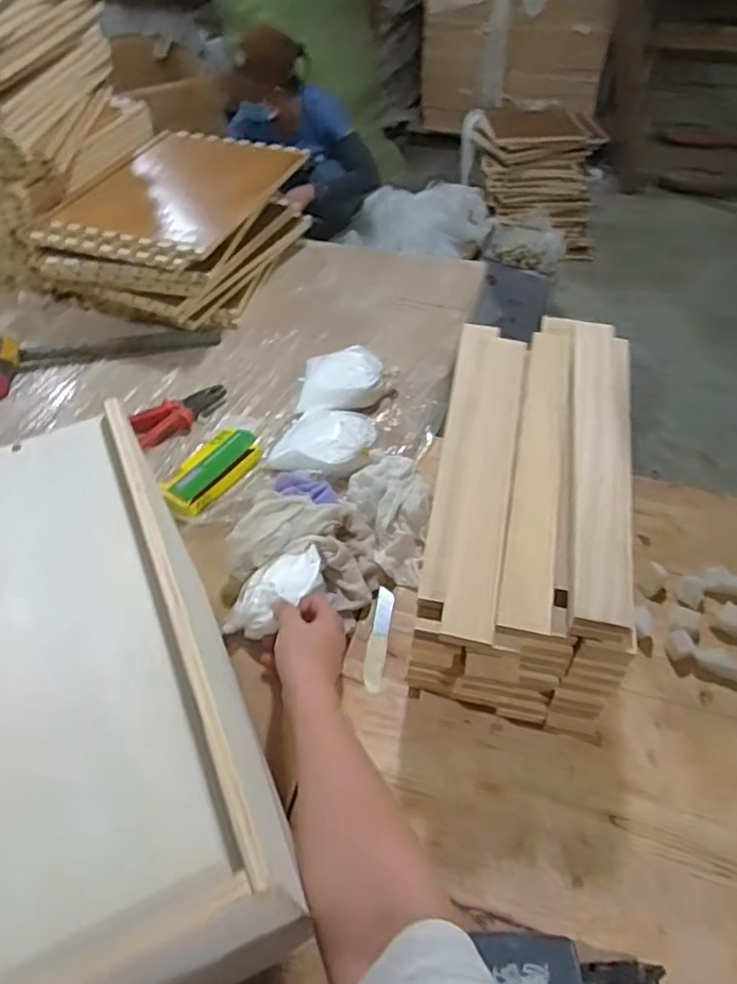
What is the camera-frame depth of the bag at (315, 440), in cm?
81.7
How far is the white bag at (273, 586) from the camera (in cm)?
67.0
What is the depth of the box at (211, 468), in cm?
80.6
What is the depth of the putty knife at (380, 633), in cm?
66.5
